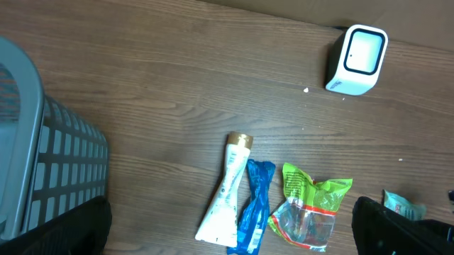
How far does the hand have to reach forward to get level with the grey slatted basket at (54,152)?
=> That'd be 0.14 m.
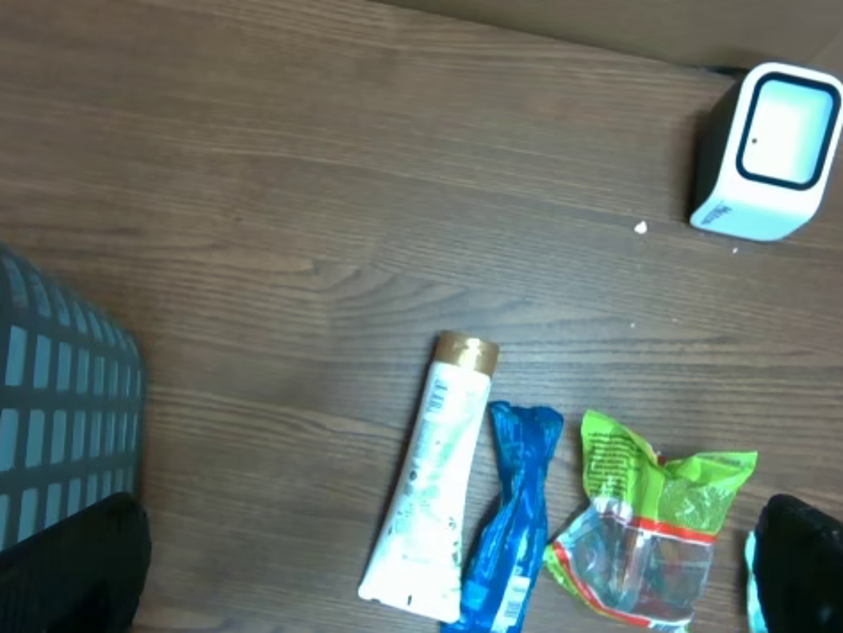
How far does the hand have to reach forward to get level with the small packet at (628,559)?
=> That'd be 0.23 m.
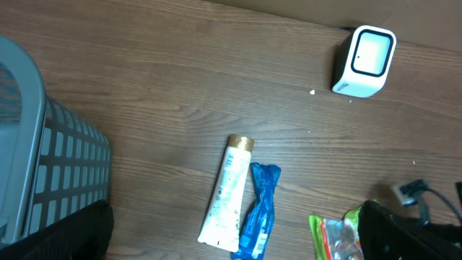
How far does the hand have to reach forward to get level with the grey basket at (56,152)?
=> That'd be 0.14 m.
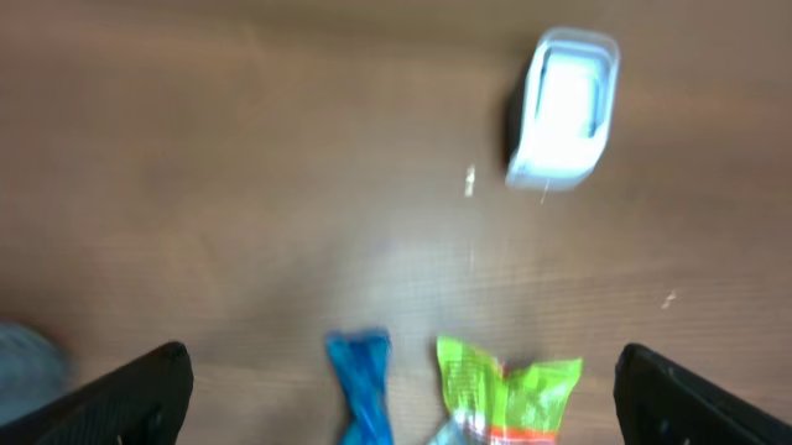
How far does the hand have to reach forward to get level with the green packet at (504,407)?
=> That'd be 0.18 m.
